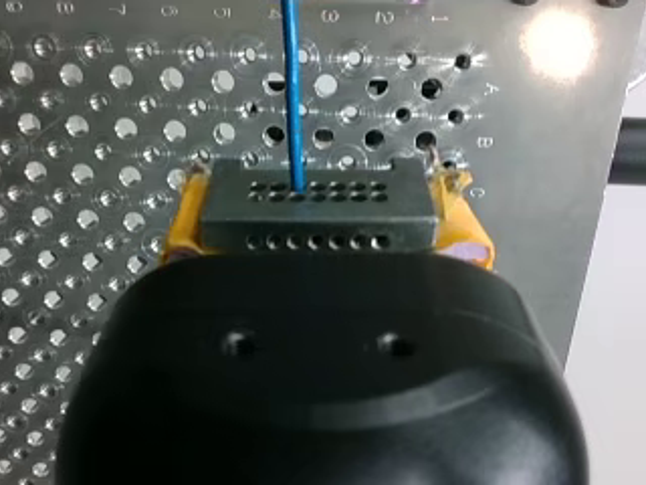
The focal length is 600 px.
nearest pick (the connector located at (x=315, y=207), pixel (x=431, y=324)):
pixel (x=431, y=324)
camera proximity pixel (x=57, y=71) vs pixel (x=217, y=168):
pixel (x=217, y=168)
pixel (x=11, y=148) camera range (cm):
24.9
